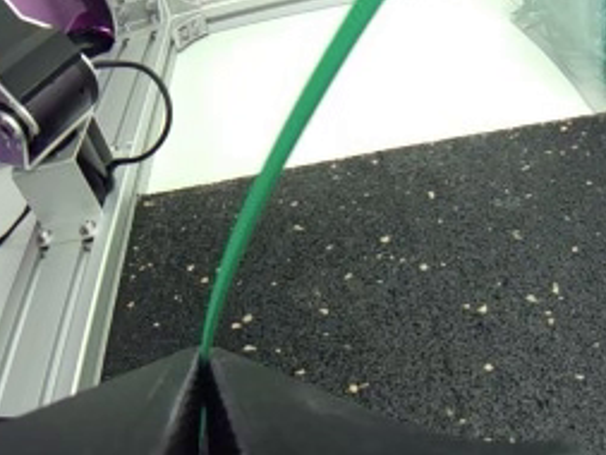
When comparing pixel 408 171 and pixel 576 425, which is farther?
pixel 408 171

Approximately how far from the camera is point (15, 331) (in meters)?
0.34

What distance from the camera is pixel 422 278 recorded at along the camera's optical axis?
0.34m

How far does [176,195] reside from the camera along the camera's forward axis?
442 mm

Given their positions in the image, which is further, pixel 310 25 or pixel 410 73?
pixel 310 25

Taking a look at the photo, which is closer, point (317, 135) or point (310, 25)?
point (317, 135)

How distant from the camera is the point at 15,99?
12.45 inches

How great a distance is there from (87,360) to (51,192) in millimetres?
139

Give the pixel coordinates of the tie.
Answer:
(331, 77)

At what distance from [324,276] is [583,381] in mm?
177

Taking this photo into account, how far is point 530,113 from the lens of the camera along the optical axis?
454 millimetres

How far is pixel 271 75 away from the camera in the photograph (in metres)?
0.58

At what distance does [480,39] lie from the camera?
1.842ft

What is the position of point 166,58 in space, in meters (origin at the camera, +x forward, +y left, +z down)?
(0.630, 0.163, -0.208)

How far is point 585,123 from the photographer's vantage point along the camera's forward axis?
414 millimetres

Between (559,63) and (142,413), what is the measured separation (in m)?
0.55

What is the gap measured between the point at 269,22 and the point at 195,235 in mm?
402

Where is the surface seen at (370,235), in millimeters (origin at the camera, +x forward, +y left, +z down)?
(372, -46, 6)
